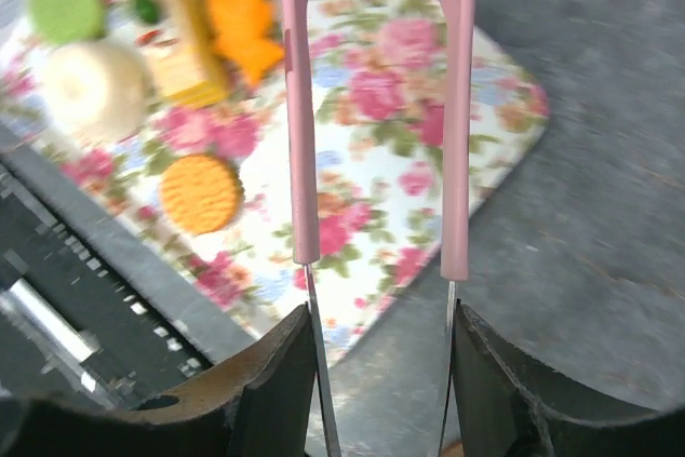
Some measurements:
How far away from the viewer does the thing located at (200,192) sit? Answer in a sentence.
The camera is 0.275 metres from the thing located at (200,192).
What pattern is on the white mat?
It has a floral pattern with pink flowers and green leaves.
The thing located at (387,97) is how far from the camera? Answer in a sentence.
I'd say 0.269 metres.
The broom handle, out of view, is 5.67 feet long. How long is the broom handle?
The broom handle is 5.67 feet long.
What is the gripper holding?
Two pink handles with metal shafts
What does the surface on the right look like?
It is a mottled dark grey surface.
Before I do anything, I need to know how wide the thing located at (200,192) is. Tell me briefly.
0.050 metres or so.
